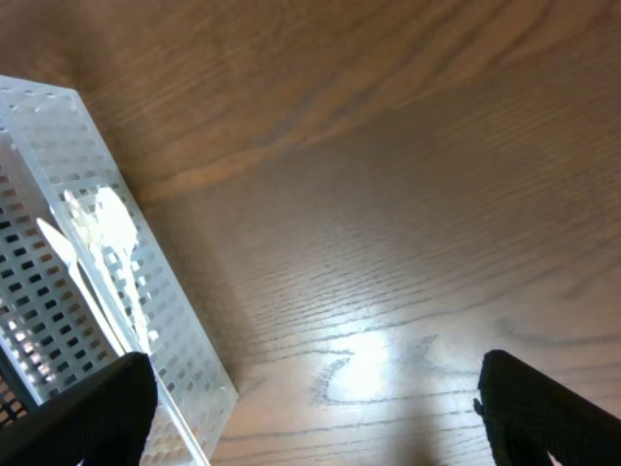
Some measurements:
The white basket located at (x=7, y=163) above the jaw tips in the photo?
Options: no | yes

yes

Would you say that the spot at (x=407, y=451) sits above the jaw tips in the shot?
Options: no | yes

no

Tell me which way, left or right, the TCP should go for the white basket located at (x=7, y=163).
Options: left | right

left

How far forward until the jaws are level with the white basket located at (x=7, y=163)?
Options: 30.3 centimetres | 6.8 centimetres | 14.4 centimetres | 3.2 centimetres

30.3 centimetres

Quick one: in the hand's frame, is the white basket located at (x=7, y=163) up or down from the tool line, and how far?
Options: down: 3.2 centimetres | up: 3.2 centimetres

down: 3.2 centimetres

